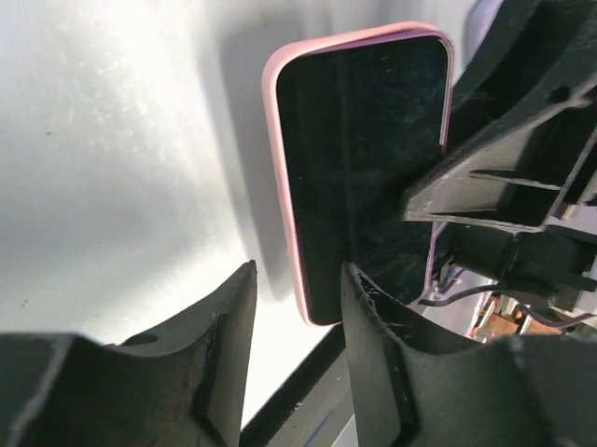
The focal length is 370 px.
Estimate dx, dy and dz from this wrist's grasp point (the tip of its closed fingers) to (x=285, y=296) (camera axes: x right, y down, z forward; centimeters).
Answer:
(-0.8, 2.6, 7.6)

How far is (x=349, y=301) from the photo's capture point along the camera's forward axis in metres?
0.117

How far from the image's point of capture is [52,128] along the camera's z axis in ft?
0.342

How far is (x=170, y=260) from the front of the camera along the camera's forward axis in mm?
150

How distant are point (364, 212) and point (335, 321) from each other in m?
0.068

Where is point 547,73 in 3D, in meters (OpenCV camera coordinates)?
(0.106, -0.066, 0.156)

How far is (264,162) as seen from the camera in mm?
174

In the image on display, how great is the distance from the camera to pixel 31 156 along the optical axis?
102 mm

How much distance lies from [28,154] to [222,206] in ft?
0.246

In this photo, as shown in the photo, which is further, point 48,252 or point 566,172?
point 566,172

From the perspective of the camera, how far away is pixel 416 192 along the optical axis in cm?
15.9

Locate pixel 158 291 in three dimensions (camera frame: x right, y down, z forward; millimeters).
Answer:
(-60, 27, 151)

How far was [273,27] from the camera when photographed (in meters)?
0.153

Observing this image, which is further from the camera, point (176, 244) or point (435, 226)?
point (435, 226)

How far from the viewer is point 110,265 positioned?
131 millimetres

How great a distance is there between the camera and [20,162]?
101 mm

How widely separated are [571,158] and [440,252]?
0.953 feet

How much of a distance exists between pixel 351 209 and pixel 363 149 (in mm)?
28

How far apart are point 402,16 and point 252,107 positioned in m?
0.133

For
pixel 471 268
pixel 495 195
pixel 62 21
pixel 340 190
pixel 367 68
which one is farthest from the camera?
pixel 471 268

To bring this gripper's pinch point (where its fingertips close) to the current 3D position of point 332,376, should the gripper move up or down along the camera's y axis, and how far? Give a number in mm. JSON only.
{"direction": "down", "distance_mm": 115}

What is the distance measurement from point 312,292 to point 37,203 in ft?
0.394

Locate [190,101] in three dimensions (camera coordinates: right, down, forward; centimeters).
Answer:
(-4.1, -4.6, 13.5)

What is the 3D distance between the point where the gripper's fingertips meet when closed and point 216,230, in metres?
0.043

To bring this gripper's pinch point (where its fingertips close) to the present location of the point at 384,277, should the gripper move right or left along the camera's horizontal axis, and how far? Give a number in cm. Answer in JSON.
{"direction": "right", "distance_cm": 4.6}

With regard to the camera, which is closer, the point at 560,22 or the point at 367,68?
the point at 367,68

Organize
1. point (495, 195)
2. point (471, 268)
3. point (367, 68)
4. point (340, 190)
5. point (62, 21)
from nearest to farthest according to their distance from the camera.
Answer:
point (62, 21) < point (367, 68) < point (340, 190) < point (495, 195) < point (471, 268)
